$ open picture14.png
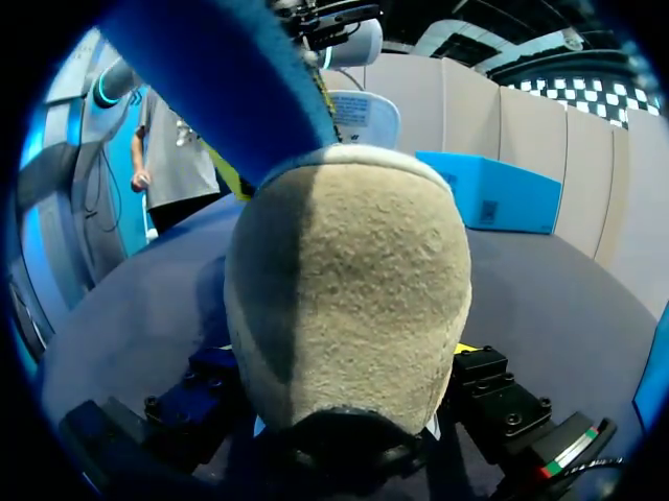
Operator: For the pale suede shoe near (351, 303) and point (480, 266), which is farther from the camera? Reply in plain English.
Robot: Between the pale suede shoe near (351, 303) and point (480, 266), the greater distance from the camera belongs to point (480, 266).
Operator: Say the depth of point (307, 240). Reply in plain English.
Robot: Point (307, 240) lies at roughly 5.2 centimeters from the camera.
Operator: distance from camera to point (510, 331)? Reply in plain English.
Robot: In camera coordinates, point (510, 331) has a depth of 14.5 centimeters.
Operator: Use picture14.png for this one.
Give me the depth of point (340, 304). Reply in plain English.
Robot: Measured from the camera, point (340, 304) is 5.2 centimeters away.
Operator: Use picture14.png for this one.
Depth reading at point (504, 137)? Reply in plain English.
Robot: Seen from the camera, point (504, 137) lies at a depth of 160.6 centimeters.
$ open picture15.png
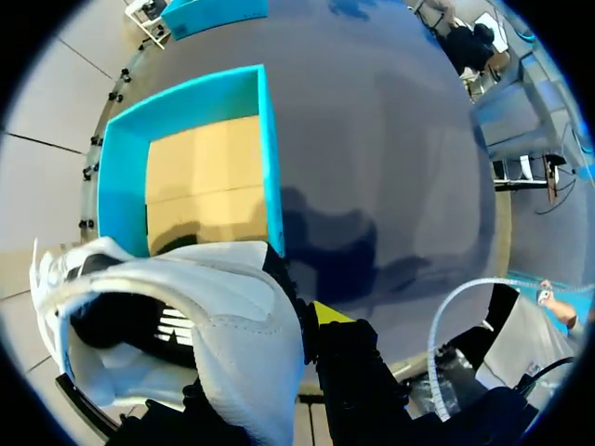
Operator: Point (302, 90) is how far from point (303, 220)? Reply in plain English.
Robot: The vector from point (303, 220) to point (302, 90) has a length of 27.1 centimeters.
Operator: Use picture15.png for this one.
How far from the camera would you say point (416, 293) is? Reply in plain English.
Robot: The estimated depth of point (416, 293) from the camera is 35.9 centimeters.
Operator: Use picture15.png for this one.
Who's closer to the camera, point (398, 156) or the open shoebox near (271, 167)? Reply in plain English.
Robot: Looking at point (398, 156) and the open shoebox near (271, 167), what sits nearer the lens is the open shoebox near (271, 167).
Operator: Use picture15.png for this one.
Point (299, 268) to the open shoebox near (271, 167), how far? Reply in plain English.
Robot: Point (299, 268) and the open shoebox near (271, 167) are 19.6 centimeters apart.
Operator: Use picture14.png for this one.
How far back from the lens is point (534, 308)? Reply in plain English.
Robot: The camera sees point (534, 308) at a depth of 16.7 centimeters.
